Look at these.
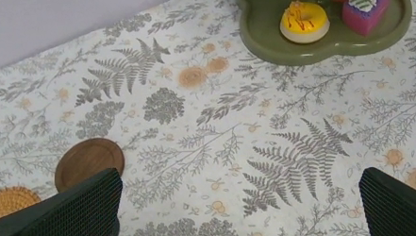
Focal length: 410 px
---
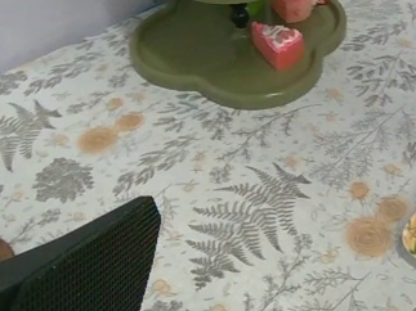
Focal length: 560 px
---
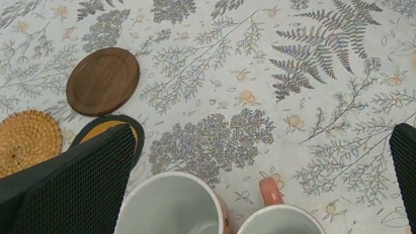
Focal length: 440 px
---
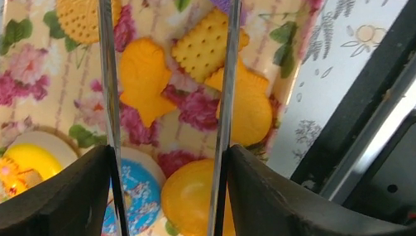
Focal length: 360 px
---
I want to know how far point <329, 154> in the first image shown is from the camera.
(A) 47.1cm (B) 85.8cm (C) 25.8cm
A
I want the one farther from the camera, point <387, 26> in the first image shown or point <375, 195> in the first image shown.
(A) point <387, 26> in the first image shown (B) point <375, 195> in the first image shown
A
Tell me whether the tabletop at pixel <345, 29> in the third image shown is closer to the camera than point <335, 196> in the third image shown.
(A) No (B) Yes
A
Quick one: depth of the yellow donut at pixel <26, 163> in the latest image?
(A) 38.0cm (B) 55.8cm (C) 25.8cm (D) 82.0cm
C
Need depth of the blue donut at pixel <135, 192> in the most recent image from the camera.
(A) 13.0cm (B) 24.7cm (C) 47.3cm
B
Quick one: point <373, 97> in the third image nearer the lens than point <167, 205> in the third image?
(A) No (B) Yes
A
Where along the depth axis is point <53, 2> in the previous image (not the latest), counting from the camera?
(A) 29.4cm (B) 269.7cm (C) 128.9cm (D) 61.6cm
D
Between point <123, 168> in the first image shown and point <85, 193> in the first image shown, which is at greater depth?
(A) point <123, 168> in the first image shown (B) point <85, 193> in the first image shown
A
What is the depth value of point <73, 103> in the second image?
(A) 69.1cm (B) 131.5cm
A
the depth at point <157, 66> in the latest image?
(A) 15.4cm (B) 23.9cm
B
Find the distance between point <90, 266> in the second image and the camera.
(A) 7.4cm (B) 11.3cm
B
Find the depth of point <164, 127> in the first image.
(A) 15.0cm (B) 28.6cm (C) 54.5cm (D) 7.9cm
C
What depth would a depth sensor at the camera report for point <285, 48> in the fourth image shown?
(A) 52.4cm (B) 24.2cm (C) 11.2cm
B
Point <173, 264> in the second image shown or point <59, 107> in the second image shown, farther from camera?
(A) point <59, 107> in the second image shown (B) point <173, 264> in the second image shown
A
